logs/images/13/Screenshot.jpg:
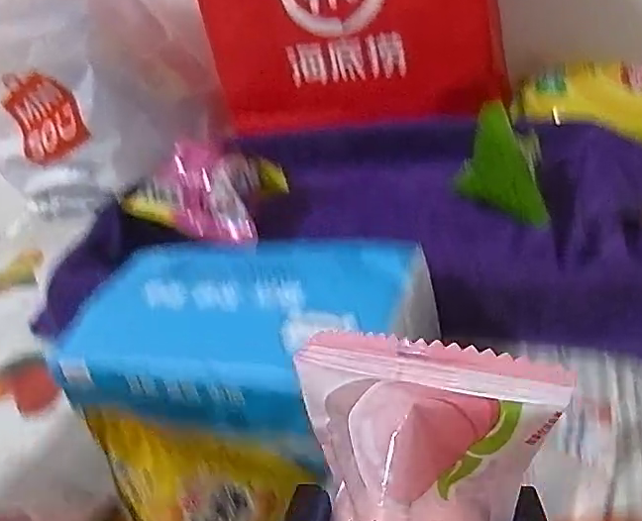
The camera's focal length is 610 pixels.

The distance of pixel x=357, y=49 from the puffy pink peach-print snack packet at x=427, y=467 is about 39.8 centimetres.
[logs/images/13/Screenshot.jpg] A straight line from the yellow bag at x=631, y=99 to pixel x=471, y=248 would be 20.3 centimetres long.
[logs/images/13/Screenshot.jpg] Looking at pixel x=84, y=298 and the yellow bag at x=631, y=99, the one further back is the yellow bag at x=631, y=99.
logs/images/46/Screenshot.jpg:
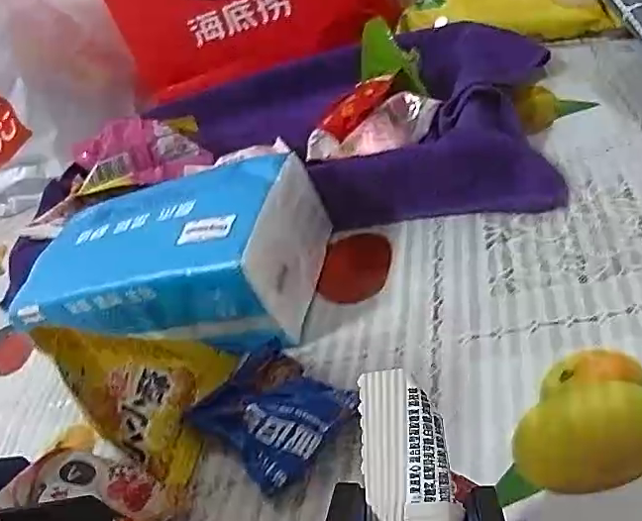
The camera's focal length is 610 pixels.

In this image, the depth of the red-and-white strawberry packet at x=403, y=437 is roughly 10.8 centimetres.
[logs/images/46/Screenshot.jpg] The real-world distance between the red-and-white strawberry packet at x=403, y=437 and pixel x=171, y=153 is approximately 36.3 centimetres.
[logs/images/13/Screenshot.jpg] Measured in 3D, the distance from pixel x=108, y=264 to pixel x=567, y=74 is 36.9 centimetres.
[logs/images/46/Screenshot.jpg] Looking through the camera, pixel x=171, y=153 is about 43.0 centimetres away.
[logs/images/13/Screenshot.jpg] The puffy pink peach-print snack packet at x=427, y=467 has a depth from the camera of 9.1 centimetres.
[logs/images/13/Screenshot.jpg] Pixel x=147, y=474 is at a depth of 18.9 centimetres.
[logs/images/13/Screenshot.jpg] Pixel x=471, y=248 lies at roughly 33.7 centimetres from the camera.
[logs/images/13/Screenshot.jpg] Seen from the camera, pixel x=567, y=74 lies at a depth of 44.1 centimetres.
